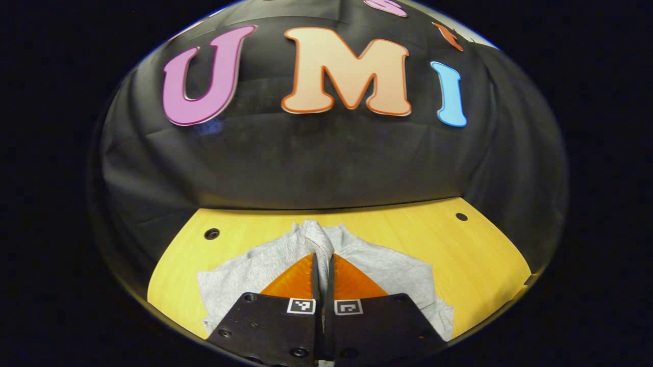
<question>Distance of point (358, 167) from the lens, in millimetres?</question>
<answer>433</answer>
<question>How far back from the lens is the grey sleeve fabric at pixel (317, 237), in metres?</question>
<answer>0.151</answer>
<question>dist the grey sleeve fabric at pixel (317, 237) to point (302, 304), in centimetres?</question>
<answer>8.9</answer>
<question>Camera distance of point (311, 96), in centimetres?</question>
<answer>32.2</answer>
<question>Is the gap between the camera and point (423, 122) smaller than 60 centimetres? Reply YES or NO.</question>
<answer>YES</answer>
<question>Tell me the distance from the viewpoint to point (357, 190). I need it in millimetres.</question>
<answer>470</answer>
